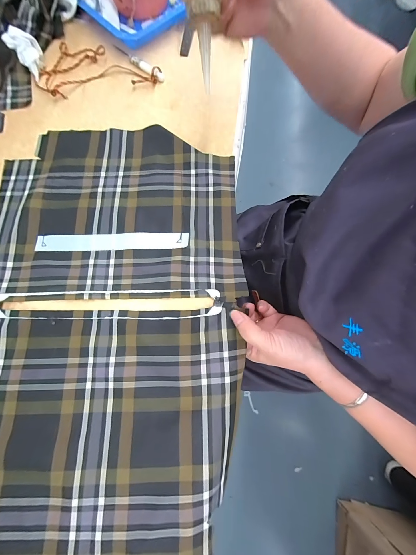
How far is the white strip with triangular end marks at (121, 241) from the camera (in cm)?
31.9
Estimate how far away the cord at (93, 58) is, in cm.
39.8
